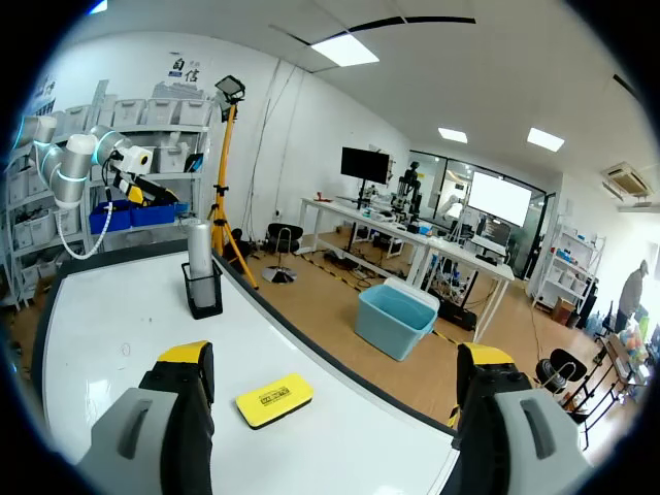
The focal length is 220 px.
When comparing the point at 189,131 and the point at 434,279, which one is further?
the point at 434,279

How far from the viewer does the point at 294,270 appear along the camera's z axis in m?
2.38

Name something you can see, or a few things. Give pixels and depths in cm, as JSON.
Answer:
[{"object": "probe", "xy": [199, 260], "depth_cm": 34.9}, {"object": "eraser", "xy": [275, 399], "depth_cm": 24.0}]

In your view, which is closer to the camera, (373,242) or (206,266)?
(206,266)

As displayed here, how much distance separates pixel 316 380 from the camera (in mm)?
316

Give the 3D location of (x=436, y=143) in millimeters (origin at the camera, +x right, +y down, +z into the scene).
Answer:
(2637, -2828, 4714)

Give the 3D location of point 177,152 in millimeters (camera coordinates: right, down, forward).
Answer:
(-1319, -841, 1323)

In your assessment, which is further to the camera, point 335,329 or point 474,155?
point 474,155

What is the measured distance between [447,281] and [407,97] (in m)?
2.92

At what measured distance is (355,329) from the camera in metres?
1.58

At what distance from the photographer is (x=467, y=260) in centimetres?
142.1

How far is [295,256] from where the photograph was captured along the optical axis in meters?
2.73

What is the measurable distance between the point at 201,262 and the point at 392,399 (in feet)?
1.38

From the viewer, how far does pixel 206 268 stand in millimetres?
367

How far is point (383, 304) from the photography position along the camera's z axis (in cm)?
171.8

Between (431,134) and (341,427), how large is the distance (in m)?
5.40

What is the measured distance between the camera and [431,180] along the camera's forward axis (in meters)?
5.13

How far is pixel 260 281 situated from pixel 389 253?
6.824 ft
